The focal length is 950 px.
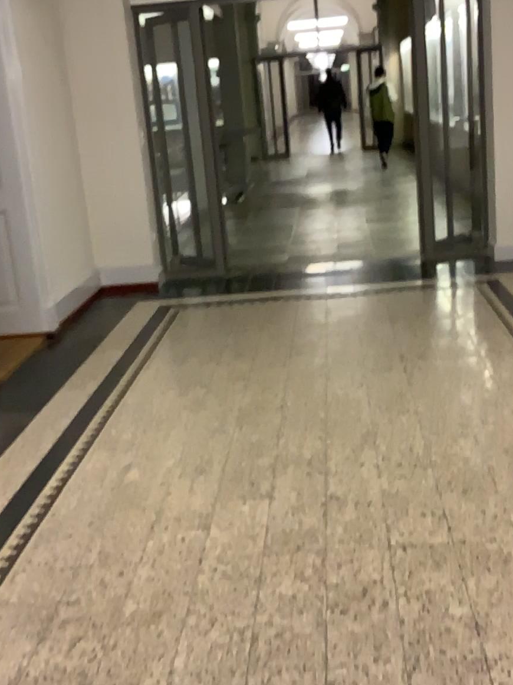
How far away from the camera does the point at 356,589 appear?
2789 mm

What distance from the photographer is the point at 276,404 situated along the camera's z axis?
14.8 feet

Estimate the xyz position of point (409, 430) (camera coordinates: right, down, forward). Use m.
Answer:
(0.65, 0.37, 4.02)

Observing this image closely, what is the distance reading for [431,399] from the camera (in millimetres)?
4374

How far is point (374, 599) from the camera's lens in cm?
273

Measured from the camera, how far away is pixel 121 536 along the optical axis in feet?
10.7

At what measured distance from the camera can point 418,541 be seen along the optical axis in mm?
3023

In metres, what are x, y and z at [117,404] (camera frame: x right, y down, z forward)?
(-0.67, 0.30, 4.66)

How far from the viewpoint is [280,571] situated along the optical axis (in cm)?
294

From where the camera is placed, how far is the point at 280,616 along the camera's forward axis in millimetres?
2706

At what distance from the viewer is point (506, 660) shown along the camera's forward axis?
2372mm
